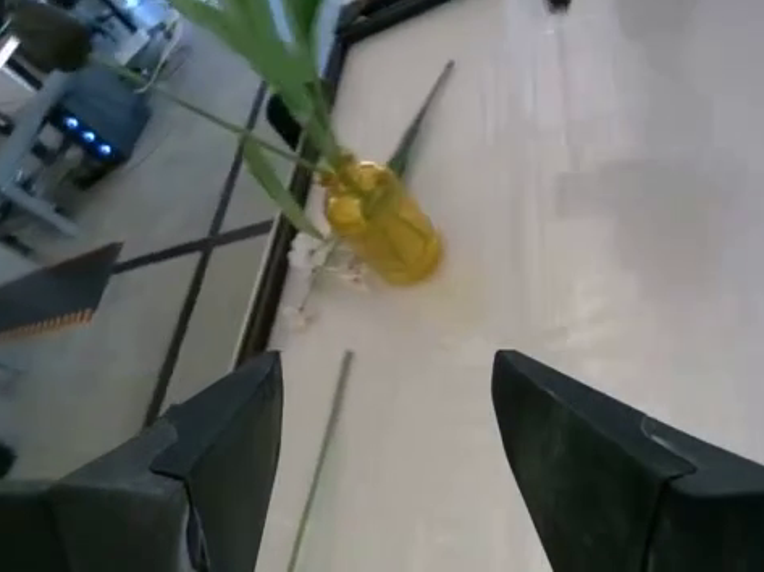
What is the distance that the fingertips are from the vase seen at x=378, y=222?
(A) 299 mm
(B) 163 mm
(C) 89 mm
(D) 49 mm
A

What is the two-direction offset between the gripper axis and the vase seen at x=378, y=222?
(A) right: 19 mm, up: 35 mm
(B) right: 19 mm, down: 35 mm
B

